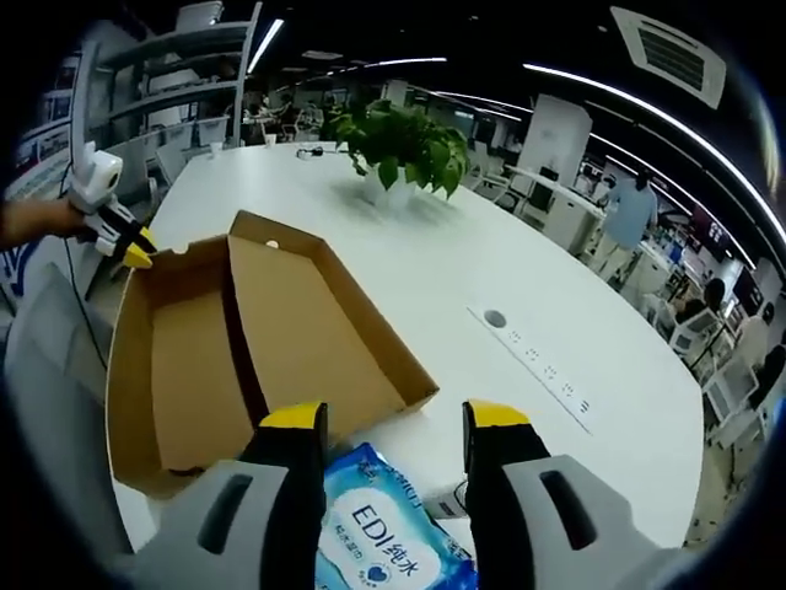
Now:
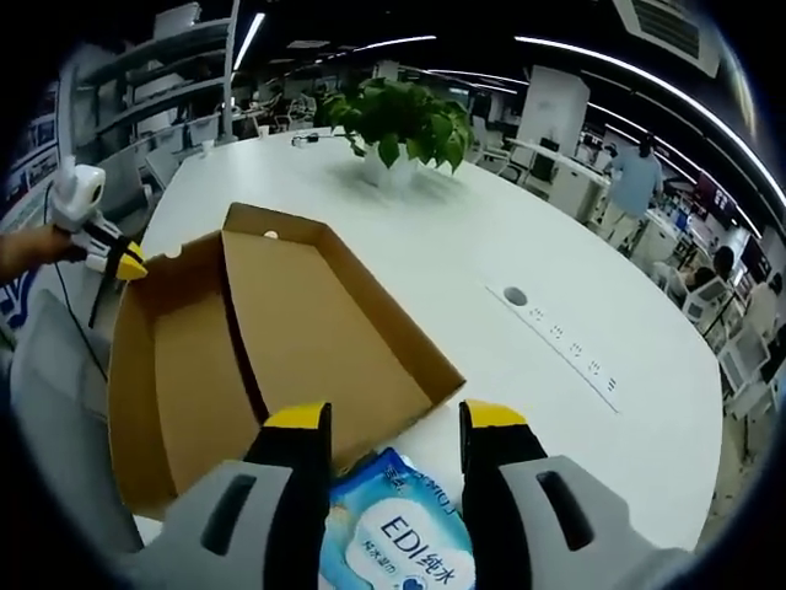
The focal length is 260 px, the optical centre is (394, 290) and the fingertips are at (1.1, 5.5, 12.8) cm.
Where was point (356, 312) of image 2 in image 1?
[344, 322]
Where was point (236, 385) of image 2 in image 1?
[231, 379]
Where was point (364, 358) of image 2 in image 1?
[348, 361]
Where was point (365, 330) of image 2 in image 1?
[351, 337]
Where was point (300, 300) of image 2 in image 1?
[295, 306]
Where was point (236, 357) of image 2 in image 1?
[232, 352]
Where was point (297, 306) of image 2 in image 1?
[293, 311]
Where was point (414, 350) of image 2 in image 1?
[394, 359]
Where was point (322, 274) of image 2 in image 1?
[316, 285]
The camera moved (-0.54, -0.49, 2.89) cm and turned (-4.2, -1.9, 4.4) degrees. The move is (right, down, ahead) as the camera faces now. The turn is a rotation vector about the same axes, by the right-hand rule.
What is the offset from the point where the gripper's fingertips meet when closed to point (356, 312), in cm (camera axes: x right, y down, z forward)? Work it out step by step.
In image 1: (344, 322)
Lens distortion: small
Without the rotation = (344, 322) rotated by (4.2, 1.9, -4.4) degrees = (355, 306)
Shift in y = 306 - 312 = -6 px, too small to triangulate
Estimated depth ≈ 29.6 cm
Right of the camera = (x - centre x) * depth / focal length = (356 - 394) * 29.6 / 260 = -4.3 cm
Down from the camera = (y - centre y) * depth / focal length = (312 - 290) * 29.6 / 260 = 2.5 cm
Offset = (right, down, depth) - fingertips = (-4.3, 2.5, 29.6) - (1.1, 5.5, 12.8) = (-5.4, -3.0, 16.8) cm
Between the fingers? no
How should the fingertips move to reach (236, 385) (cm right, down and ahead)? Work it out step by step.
In image 1: (231, 379)
Lens distortion: too large to triangulate
Estimated depth ≈ 22.0 cm
Right of the camera ≈ -16.4 cm
Down from the camera ≈ 9.9 cm
Offset = (right, down, depth) - fingertips = (-16.4, 9.9, 22.0) - (1.1, 5.5, 12.8) = (-17.5, 4.4, 9.2) cm
Between the fingers? no
